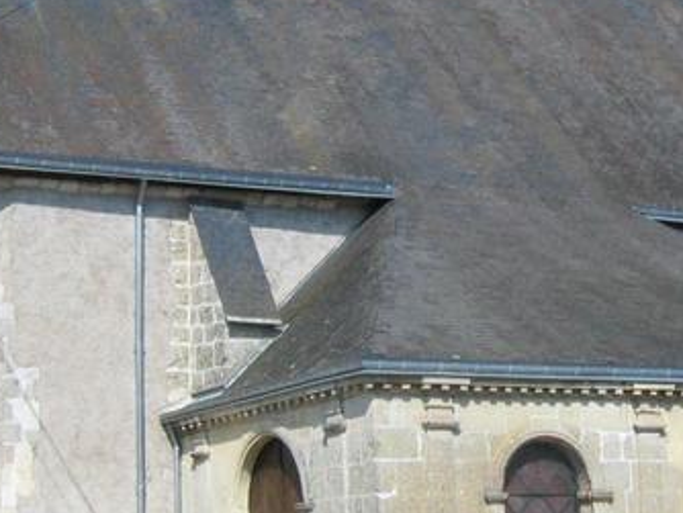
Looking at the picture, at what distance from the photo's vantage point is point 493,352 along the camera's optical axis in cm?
1644

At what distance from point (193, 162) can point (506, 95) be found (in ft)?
18.6

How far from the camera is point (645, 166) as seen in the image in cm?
2333

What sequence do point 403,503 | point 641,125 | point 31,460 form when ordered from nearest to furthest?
point 403,503
point 31,460
point 641,125

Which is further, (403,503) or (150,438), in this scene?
(150,438)

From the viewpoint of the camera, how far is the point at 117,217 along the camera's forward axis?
19533 millimetres

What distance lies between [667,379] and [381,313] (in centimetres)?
298

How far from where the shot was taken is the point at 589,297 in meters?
18.4

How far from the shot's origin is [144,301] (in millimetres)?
19424

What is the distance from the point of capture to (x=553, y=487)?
16.9 metres

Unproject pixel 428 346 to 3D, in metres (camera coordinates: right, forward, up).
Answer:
(0.80, 16.18, -0.83)

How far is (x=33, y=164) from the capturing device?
61.8 feet

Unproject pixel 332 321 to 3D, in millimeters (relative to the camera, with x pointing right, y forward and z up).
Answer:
(-89, 17563, -656)

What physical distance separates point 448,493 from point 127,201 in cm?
563

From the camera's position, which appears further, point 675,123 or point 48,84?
point 675,123

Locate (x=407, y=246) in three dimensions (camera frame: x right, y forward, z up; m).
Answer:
(0.72, 18.80, 0.11)

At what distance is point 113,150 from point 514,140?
19.0 feet

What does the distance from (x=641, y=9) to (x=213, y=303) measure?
1139 centimetres

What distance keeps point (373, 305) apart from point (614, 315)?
9.09 ft

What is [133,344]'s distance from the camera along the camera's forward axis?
19345 millimetres

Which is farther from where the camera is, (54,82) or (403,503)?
(54,82)

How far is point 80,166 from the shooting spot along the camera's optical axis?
19.0 m

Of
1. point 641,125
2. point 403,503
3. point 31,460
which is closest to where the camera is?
point 403,503
